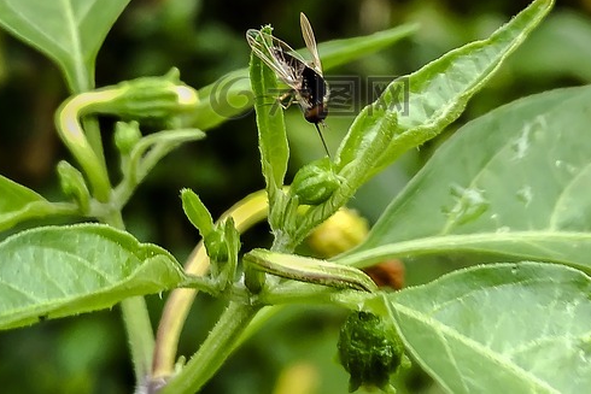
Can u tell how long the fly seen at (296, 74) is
About 0.011 metres
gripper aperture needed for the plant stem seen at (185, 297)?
About 0.002 metres
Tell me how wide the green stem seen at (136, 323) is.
About 0.002 metres
